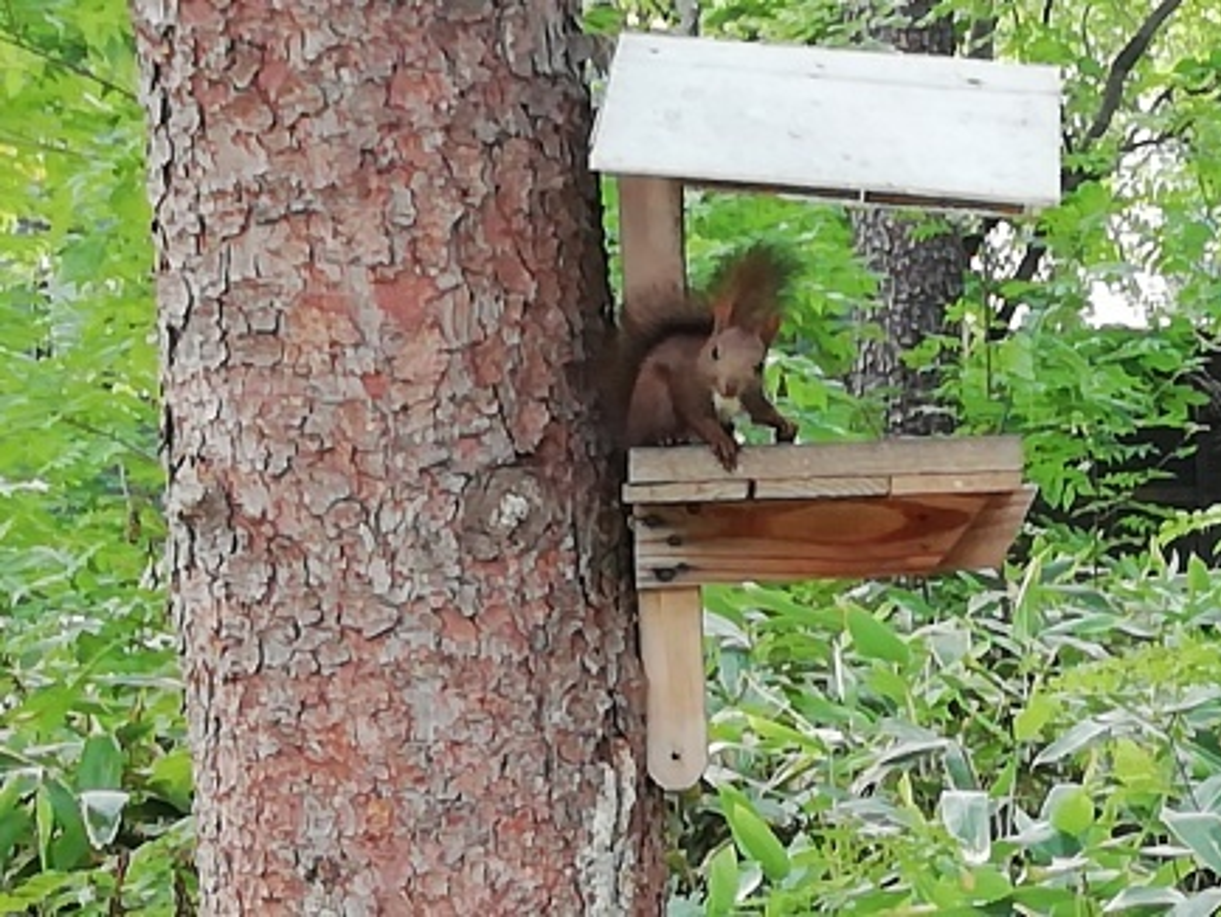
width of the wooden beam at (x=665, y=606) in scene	4 cm
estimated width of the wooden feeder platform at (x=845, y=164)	34 cm
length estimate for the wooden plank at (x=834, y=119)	37 cm
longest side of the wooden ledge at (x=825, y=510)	32 cm
